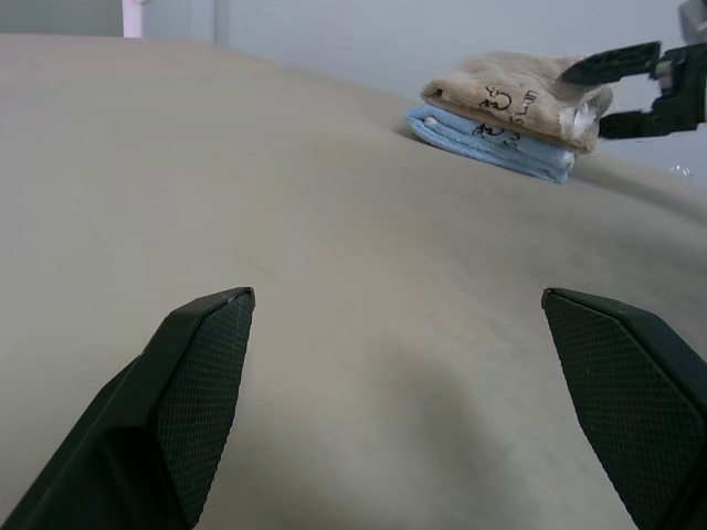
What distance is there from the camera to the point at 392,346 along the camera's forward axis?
147mm

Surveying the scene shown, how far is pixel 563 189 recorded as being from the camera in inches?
14.79

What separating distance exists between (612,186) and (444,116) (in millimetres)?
180

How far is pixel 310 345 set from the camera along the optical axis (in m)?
0.14

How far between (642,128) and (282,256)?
0.36m

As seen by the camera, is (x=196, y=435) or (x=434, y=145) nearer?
(x=196, y=435)

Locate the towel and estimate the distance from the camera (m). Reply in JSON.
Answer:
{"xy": [504, 89], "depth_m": 0.365}

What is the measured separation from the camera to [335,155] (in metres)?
0.33

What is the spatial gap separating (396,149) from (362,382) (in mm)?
283

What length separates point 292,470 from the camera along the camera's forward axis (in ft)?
0.33

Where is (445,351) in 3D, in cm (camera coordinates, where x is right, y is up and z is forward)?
(3.2, -2.9, 15.0)

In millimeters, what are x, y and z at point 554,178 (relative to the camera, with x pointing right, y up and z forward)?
(176, 78, 381)

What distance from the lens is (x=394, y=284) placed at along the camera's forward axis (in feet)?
0.60

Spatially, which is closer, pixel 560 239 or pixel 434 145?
pixel 560 239

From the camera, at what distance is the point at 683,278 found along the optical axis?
0.855 feet

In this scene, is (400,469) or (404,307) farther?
(404,307)

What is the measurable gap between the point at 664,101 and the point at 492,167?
140 mm

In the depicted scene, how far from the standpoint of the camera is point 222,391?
81mm
